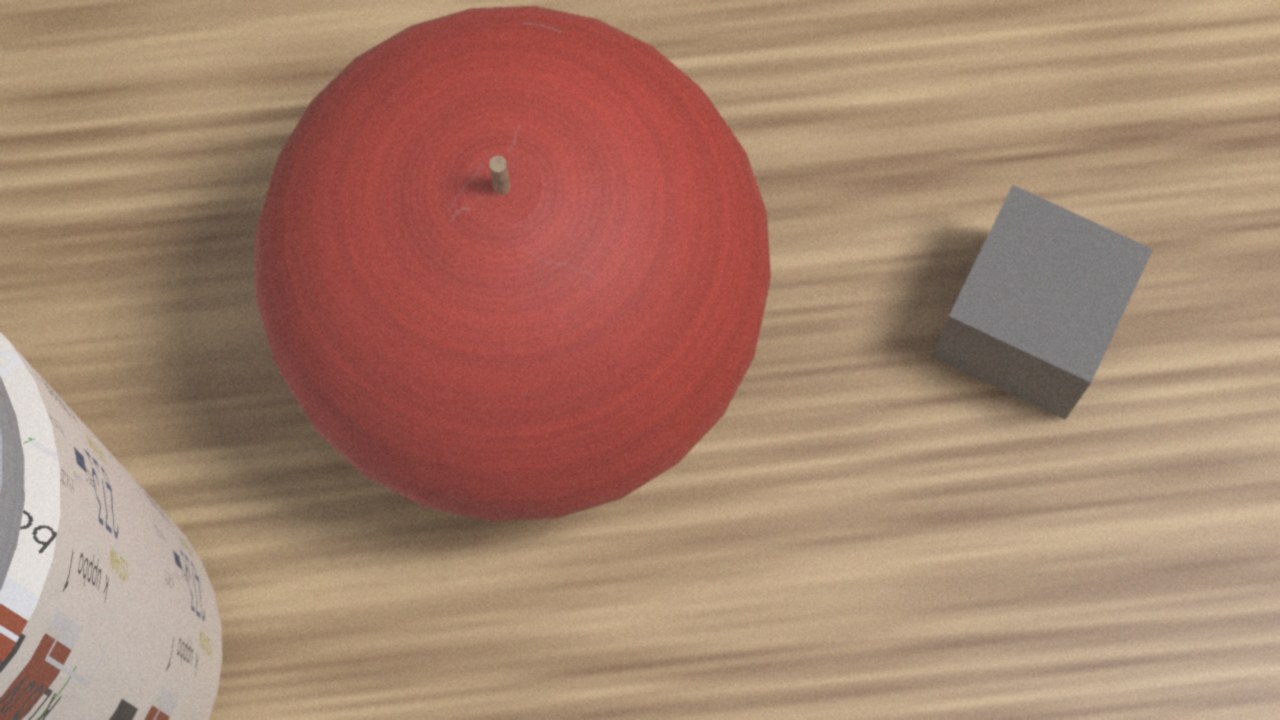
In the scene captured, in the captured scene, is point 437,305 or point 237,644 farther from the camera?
point 237,644

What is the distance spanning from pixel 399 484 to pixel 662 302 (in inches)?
2.11

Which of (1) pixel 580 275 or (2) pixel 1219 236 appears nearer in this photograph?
(1) pixel 580 275

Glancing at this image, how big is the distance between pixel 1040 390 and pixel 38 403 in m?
0.19

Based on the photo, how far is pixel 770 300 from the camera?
1.465 ft

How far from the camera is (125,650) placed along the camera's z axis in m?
0.35

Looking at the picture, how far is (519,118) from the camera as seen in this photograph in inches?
14.74

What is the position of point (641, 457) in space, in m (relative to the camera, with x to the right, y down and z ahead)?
(0.000, 0.015, 0.389)

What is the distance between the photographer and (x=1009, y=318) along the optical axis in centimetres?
41.8

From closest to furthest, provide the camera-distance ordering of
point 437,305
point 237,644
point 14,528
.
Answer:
1. point 14,528
2. point 437,305
3. point 237,644

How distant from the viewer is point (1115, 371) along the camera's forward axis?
44.3 centimetres

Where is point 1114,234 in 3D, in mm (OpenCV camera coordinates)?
(81, -21, 422)

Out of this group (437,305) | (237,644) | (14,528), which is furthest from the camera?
(237,644)

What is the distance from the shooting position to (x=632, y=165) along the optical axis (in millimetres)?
375

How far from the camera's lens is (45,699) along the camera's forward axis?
0.33 metres

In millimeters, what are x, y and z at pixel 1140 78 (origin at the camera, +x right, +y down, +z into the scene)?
(92, -52, 458)

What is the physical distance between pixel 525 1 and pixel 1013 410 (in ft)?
0.39

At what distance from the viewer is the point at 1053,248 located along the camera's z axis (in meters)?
0.42

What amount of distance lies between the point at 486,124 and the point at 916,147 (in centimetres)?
10.9

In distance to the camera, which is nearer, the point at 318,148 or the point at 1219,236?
the point at 318,148

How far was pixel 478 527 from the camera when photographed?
17.15 inches

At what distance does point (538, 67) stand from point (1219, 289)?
0.462 ft
